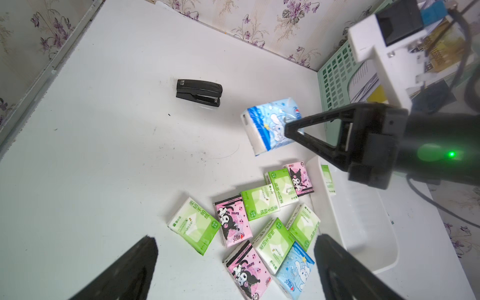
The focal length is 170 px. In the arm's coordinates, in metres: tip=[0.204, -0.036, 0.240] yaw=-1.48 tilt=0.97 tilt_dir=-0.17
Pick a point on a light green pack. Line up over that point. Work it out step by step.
Light green pack: at (192, 222)
Spot straight below the gripper: (191, 238)
Error right in the image ≈ -0.001 m
Error up in the image ≈ 0.022 m
Image right, in the arm's axes = (cos(yaw), sin(yaw)) = (cos(-1.48), sin(-1.48)) = (0.091, -0.996)
Image up, in the arm's axes = (-sin(yaw), cos(yaw)) = (0.996, 0.091)
Move = error right · image right + error up · image up = -0.001 · (0.091, -0.996) + 0.022 · (0.996, 0.091) = (0.022, 0.003) m
Target = tip + move = (0.204, -0.036) + (0.022, 0.003) = (0.226, -0.033) m
Distance to move = √(0.022² + 0.003²) = 0.022 m
Lined up before the move (within 0.02 m)? 0.022 ≥ 0.02, so no
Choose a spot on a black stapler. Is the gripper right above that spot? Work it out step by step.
Black stapler: at (202, 92)
Spot straight below the gripper: (191, 238)
Error right in the image ≈ -0.008 m (measured parallel to the ground, though from here the point appears right of the landing spot)
Error up in the image ≈ 0.276 m
Image right, in the arm's axes = (cos(yaw), sin(yaw)) = (cos(-1.48), sin(-1.48)) = (0.091, -0.996)
Image up, in the arm's axes = (-sin(yaw), cos(yaw)) = (0.996, 0.091)
Move = error right · image right + error up · image up = -0.008 · (0.091, -0.996) + 0.276 · (0.996, 0.091) = (0.274, 0.033) m
Target = tip + move = (0.204, -0.036) + (0.274, 0.033) = (0.478, -0.003) m
Distance to move = √(0.274² + 0.033²) = 0.276 m
Lined up (within 0.02 m)? 0.276 ≥ 0.02, so no
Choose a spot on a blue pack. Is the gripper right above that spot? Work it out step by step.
Blue pack: at (292, 274)
Spot straight below the gripper: (191, 238)
Error right in the image ≈ 0.182 m
Error up in the image ≈ -0.055 m
Image right, in the arm's axes = (cos(yaw), sin(yaw)) = (cos(-1.48), sin(-1.48)) = (0.091, -0.996)
Image up, in the arm's axes = (-sin(yaw), cos(yaw)) = (0.996, 0.091)
Move = error right · image right + error up · image up = 0.182 · (0.091, -0.996) + (-0.055) · (0.996, 0.091) = (-0.038, -0.186) m
Target = tip + move = (0.204, -0.036) + (-0.038, -0.186) = (0.166, -0.222) m
Distance to move = √((-0.038)² + (-0.186)²) = 0.190 m
Lined up (within 0.02 m)? 0.190 ≥ 0.02, so no
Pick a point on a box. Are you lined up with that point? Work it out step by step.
Box: at (274, 242)
Spot straight below the gripper: (191, 238)
Error right in the image ≈ 0.149 m
Error up in the image ≈ -0.007 m
Image right, in the arm's axes = (cos(yaw), sin(yaw)) = (cos(-1.48), sin(-1.48)) = (0.091, -0.996)
Image up, in the arm's axes = (-sin(yaw), cos(yaw)) = (0.996, 0.091)
Move = error right · image right + error up · image up = 0.149 · (0.091, -0.996) + (-0.007) · (0.996, 0.091) = (0.007, -0.149) m
Target = tip + move = (0.204, -0.036) + (0.007, -0.149) = (0.211, -0.185) m
Distance to move = √(0.007² + (-0.149)²) = 0.149 m
Lined up (within 0.02 m)? 0.149 ≥ 0.02, so no
